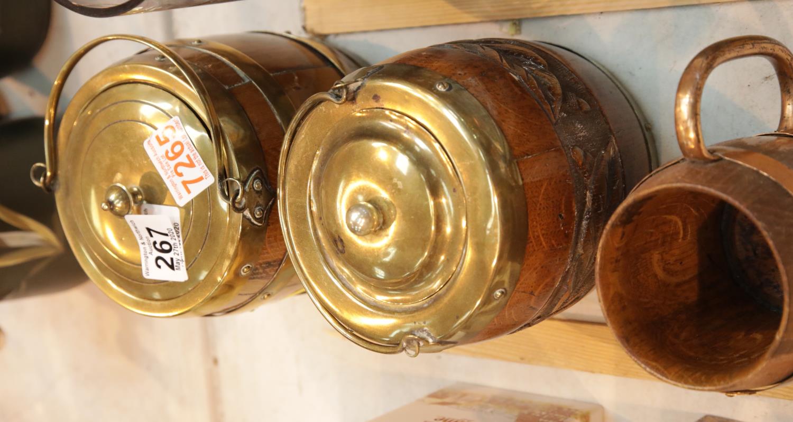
Prompt: Compute the real length of the auction label at (177, 161).
Response: ~0.041 m

Prompt: Could you tell me whether the oak biscuit barrel at (456, 191) would fit into a gap 0.18 m wide?
Response: yes

Prompt: teleop here, will the auction label at (177, 161) fit between the pads at 0.047 m open?
Response: yes

